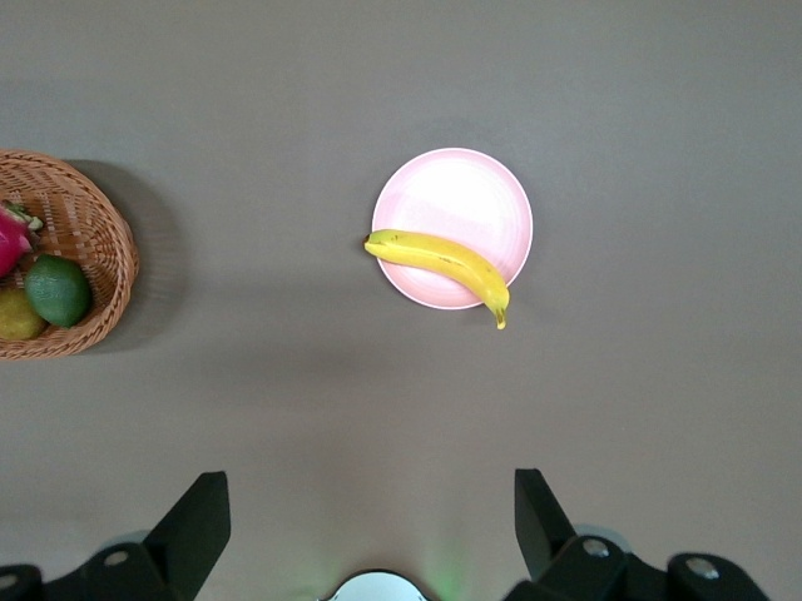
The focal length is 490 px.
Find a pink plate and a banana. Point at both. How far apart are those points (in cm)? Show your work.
Pink plate: pixel (458, 194), depth: about 60.5 cm
Banana: pixel (414, 249), depth: about 57.5 cm
Offset in the image plane: about 9.1 cm
Depth offset = 60.5 - 57.5 = 3.0 cm
Distance = sqrt(offset in the image plane^2 + depth offset^2) = sqrt(9.1^2 + 3.0^2) = 9.6 cm
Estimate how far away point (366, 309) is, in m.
0.642
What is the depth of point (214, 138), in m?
0.601
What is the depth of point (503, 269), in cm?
61.4
